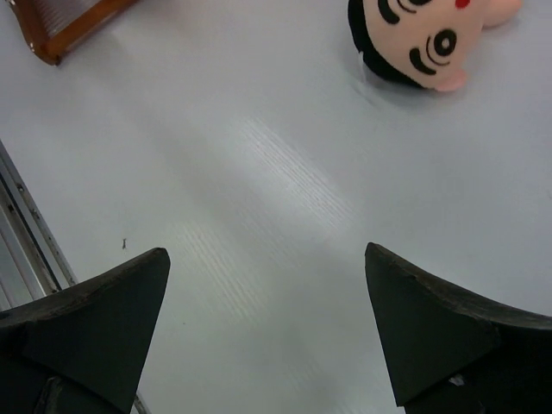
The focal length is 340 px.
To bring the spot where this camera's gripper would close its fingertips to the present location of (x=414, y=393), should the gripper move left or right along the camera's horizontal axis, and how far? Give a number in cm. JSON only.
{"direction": "right", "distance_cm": 4.4}

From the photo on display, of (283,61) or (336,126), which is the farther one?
(283,61)

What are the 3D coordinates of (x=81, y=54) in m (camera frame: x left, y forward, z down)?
(0.270, 0.464, -0.213)

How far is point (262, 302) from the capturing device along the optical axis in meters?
0.32

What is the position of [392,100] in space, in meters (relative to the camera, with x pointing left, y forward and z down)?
(-0.113, 0.335, -0.107)

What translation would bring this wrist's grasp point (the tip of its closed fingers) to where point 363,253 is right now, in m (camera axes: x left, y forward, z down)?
(-0.083, 0.159, 0.020)

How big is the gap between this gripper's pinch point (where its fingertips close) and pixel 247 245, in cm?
19.2

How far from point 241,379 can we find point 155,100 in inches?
12.88

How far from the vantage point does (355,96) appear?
0.34 meters

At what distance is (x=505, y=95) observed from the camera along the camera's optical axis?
1.008ft

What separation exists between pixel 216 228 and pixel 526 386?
1.029 feet

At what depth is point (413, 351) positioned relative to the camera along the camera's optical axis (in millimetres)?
97

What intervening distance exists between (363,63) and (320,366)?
298 millimetres

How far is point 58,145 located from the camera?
438 millimetres

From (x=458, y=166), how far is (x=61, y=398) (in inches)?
12.64

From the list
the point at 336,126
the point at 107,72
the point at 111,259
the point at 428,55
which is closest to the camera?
the point at 428,55

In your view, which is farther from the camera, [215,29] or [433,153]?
[215,29]

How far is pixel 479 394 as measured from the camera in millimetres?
67

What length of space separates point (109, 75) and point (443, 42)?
15.58 inches

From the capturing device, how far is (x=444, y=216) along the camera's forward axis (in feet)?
0.97

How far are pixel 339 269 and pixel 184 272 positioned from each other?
158 mm

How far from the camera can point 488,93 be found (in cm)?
31.2

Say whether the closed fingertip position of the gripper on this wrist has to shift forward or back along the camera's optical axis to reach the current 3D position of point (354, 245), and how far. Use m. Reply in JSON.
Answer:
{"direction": "forward", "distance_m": 0.163}

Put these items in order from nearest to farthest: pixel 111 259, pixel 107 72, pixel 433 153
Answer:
pixel 433 153 → pixel 111 259 → pixel 107 72

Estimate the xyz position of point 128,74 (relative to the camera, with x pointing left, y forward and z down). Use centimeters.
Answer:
(19.1, 43.3, -17.3)

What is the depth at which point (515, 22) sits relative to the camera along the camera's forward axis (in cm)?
32.1

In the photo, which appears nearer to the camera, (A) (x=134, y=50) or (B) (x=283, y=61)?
(B) (x=283, y=61)
